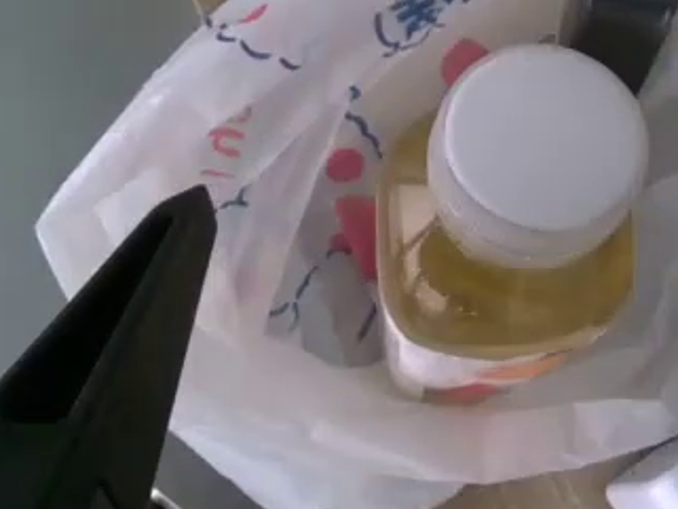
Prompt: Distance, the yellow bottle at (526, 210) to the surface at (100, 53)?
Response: 46.2 inches

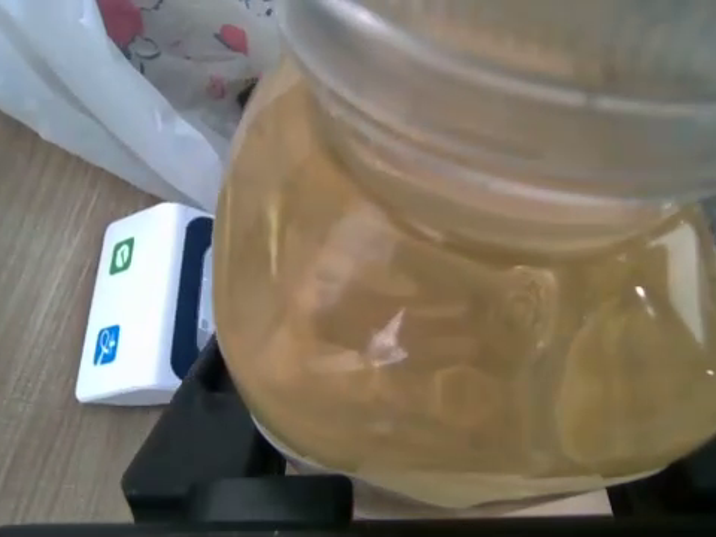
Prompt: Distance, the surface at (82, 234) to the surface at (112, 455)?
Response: 4.4 inches

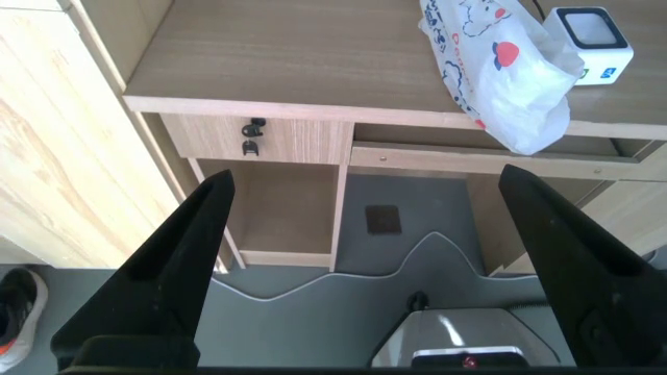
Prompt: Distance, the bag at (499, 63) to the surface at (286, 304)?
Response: 31.9 inches

